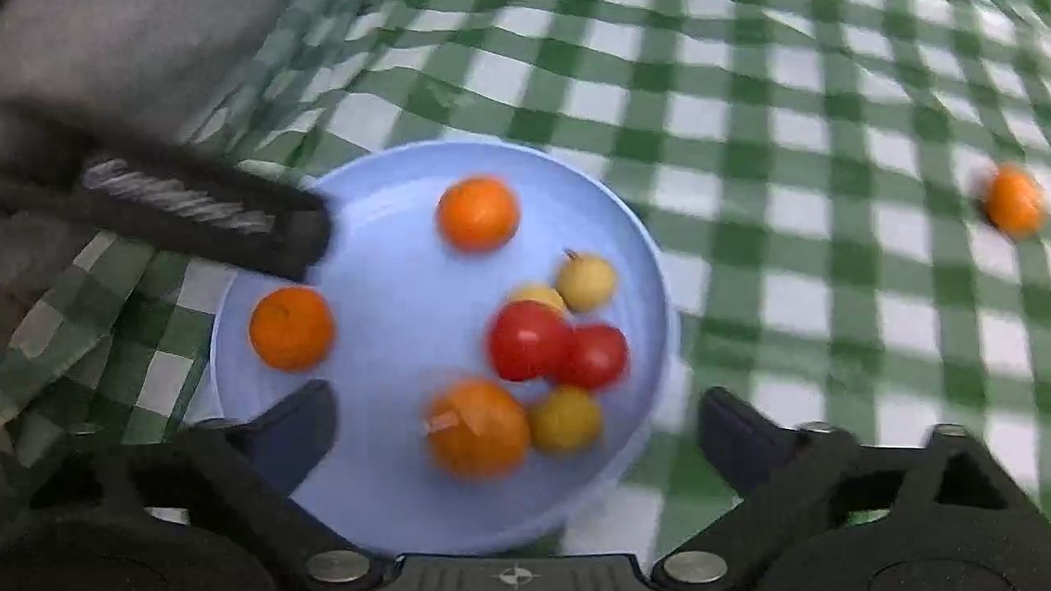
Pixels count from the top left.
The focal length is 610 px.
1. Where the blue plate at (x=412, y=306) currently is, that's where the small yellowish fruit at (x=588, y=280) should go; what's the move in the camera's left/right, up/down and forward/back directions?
7.6 cm left, 1.3 cm down, 1.6 cm forward
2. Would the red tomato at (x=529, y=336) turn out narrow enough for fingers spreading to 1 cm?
no
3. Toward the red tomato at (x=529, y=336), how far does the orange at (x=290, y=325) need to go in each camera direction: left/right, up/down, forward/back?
9.8 cm right, 0.1 cm down, 1.3 cm back
